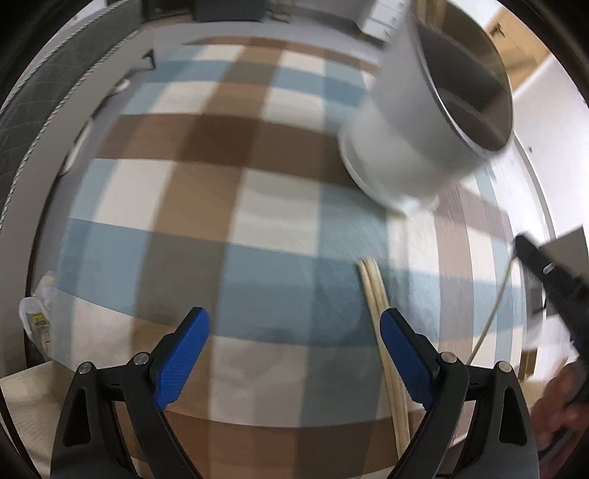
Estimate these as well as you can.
Give the pixel coordinates of the checked cloth. Answer: (x=257, y=206)
Find the grey divided utensil holder and give the pixel. Answer: (x=405, y=139)
